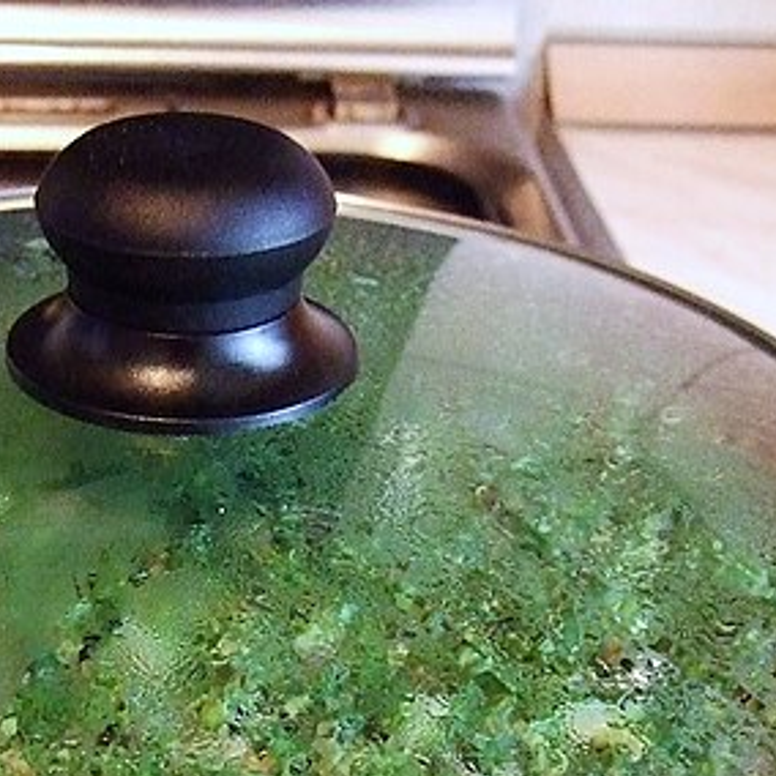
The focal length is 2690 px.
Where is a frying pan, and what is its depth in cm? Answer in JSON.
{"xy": [110, 362], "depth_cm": 50.5}
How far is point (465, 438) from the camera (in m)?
0.528
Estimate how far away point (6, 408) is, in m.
0.528
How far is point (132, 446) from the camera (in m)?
0.513
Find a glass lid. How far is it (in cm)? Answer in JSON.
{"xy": [162, 627], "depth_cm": 47.9}
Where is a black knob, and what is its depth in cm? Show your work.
Position in the image: (184, 280)
Edge pixels: (165, 430), (203, 116)
Span in pixels = √((203 - 165)² + (430 - 116)²) = 316 px
Real span ≈ 5.8 cm
Distance = focal length × real span / span in pixels = 2690 × 5.8 / 316 = 49.4 cm
